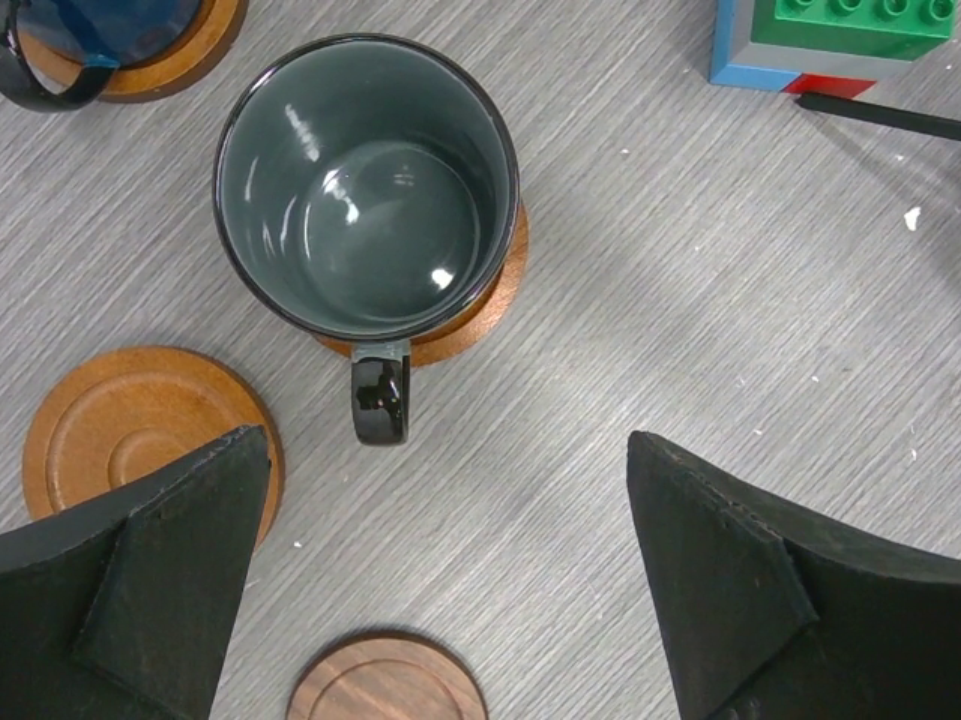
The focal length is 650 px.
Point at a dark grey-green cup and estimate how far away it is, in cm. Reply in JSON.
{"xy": [365, 171], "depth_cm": 27.0}
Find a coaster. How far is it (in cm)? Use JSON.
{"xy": [388, 678], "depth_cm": 28.3}
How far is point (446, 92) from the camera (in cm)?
19.9
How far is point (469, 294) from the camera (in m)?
0.19
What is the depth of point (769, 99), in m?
0.28
